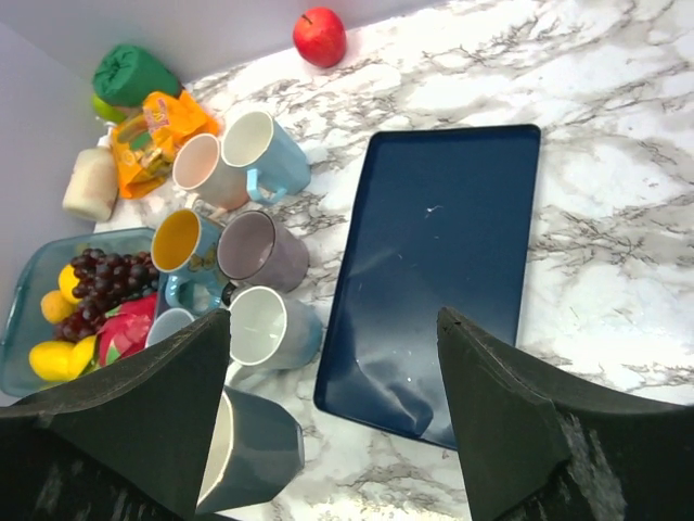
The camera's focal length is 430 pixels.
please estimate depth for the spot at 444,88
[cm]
Maybe 56 cm.
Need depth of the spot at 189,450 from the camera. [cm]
It's 11 cm away.
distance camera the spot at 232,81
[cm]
I'd estimate 76 cm.
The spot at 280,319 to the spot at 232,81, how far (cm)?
Somewhere around 47 cm.
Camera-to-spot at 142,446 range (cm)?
Somewhere near 9 cm.
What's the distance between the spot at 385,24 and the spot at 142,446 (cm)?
That's roughly 69 cm.
